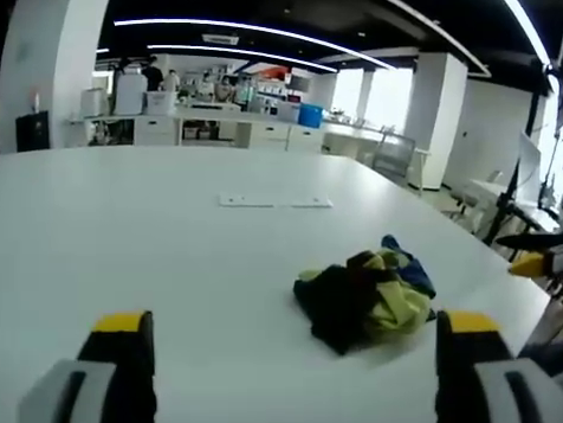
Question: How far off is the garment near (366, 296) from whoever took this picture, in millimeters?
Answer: 284 millimeters

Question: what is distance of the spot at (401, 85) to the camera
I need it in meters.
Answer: 4.487 meters

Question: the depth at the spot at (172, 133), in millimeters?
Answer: 2170 millimeters

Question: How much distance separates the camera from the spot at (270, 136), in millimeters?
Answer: 2464 millimeters

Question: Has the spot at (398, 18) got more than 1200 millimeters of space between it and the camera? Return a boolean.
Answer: true

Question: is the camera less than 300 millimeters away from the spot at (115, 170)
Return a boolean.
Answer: false

